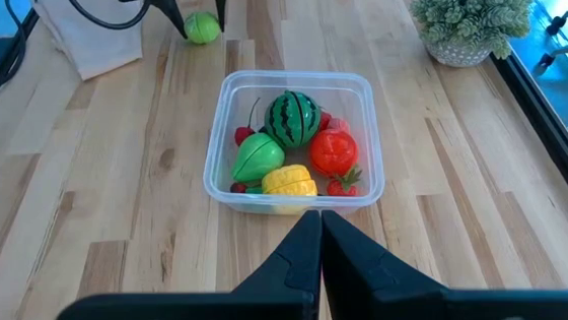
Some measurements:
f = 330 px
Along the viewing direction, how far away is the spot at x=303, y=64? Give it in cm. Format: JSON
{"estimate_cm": 49.4}
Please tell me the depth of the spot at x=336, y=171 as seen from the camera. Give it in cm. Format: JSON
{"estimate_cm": 35.9}
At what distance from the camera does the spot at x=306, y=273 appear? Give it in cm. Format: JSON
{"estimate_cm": 6.4}
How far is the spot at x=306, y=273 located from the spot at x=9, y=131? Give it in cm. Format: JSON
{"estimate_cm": 51.2}
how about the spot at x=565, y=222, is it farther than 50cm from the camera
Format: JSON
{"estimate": false}
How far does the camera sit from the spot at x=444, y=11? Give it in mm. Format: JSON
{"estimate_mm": 414}
